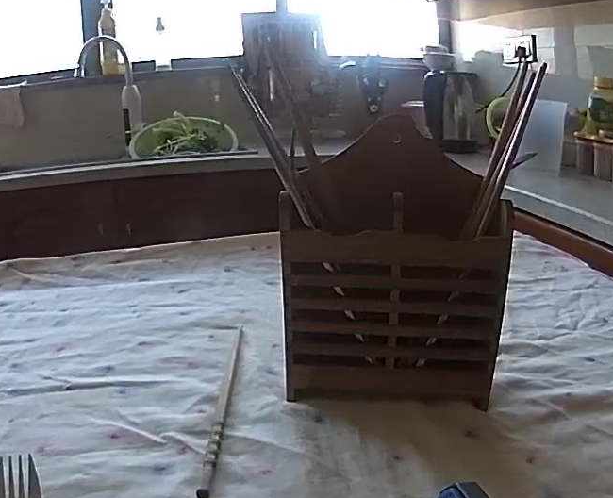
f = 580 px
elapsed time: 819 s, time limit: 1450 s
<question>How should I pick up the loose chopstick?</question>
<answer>Grip it gently around the middle and lift it straight up so the cloth isn't dragged along.</answer>
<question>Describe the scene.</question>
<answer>A kitchen is seen from a table covered with a pale, wrinkled cloth, with a wooden utensil holder standing on it. Behind it, a counter runs under bright windows, with a sink tap, a bowl of greens and a kettle.</answer>
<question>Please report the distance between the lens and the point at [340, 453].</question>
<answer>0.32 m.</answer>
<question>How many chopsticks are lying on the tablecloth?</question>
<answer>There is one chopstick lying on the tablecloth.</answer>
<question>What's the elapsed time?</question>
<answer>819 s</answer>
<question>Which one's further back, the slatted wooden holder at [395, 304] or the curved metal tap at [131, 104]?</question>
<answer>The curved metal tap.</answer>
